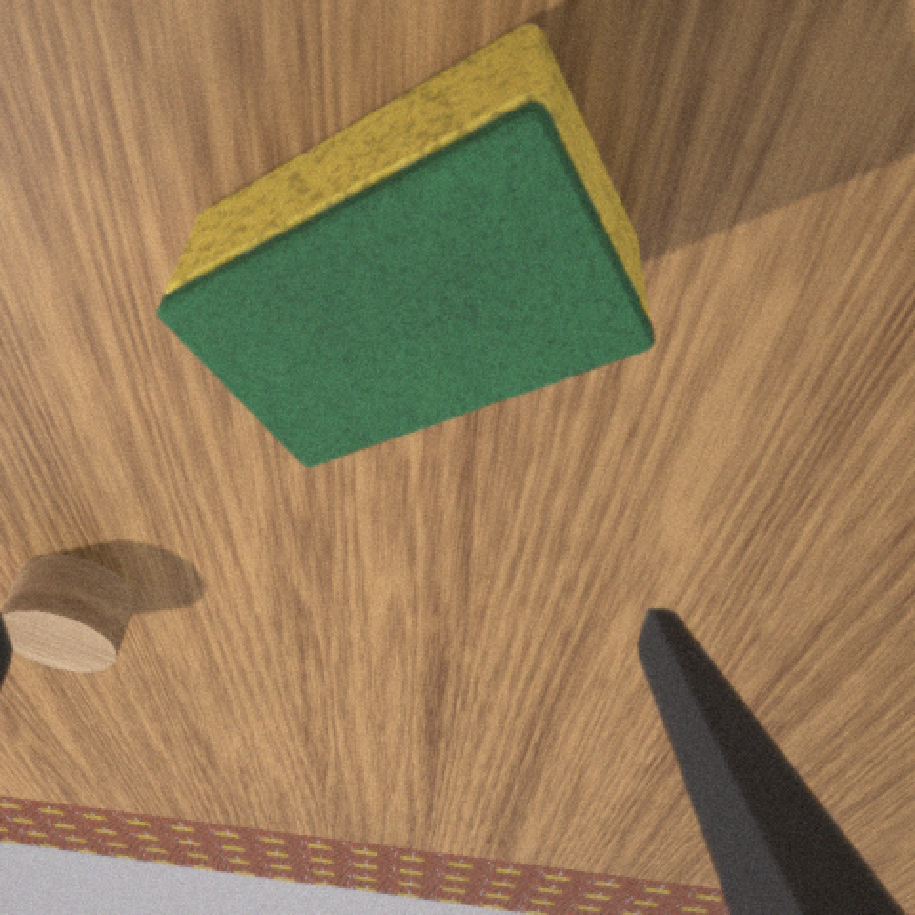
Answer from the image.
Is the sponge sitting left or right of the fingertips? right
Measure the sideways offset of the cylinder from the jaws. A rough figure will do. 0.10 m left
Sideways distance, fingertips to the point at (427, 233)? A rough figure will do. 0.02 m right
How far ahead along the tool axis is the sponge from the TCP? A rough figure will do. 0.07 m
